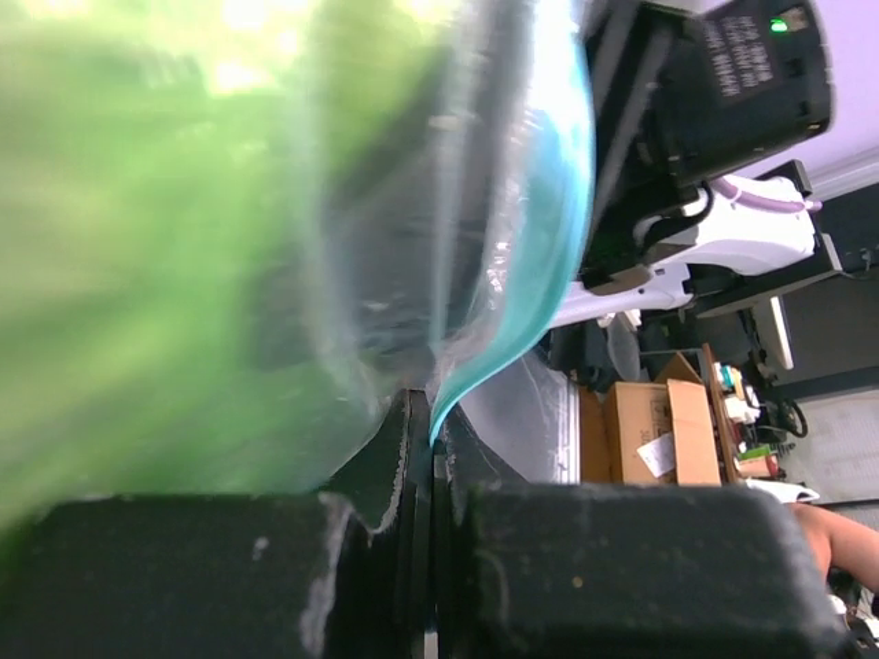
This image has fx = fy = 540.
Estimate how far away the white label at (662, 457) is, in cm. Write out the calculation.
Real span ~ 7.8 cm
Opposite edges: (653, 441), (669, 471)
Span in pixels = sqrt((669 - 653)**2 + (471 - 441)**2) = 34 px
Depth = focal length * real span / span in pixels = 540 * 7.8 / 34 = 123.9 cm
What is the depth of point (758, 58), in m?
0.17
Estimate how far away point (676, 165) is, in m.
0.20
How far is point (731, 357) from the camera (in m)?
3.88
